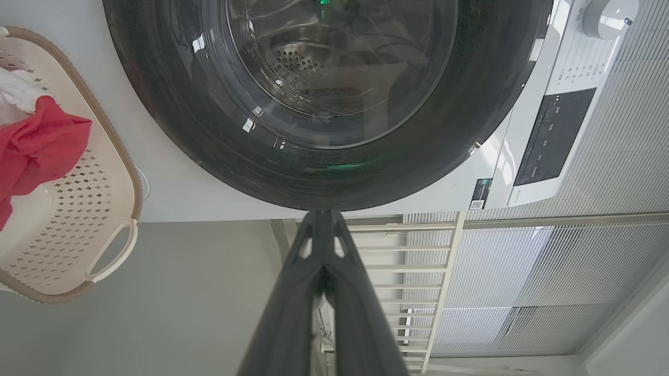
I'd like to know which is nearer the camera: the surface at (x=533, y=190) or the door located at (x=174, y=108). Use a full sentence.
Comparing how far the surface at (x=533, y=190) and the door located at (x=174, y=108) are from the camera, the nearer is the door located at (x=174, y=108).
Which has the larger distance to the camera, the surface at (x=60, y=206) or the surface at (x=39, y=53)? Use a full sentence.
Of the surface at (x=60, y=206) and the surface at (x=39, y=53), the camera is farther from the surface at (x=60, y=206).
Depth of the surface at (x=202, y=98) from the viewer? Use a full sentence.
Measured from the camera, the surface at (x=202, y=98) is 0.421 meters away.
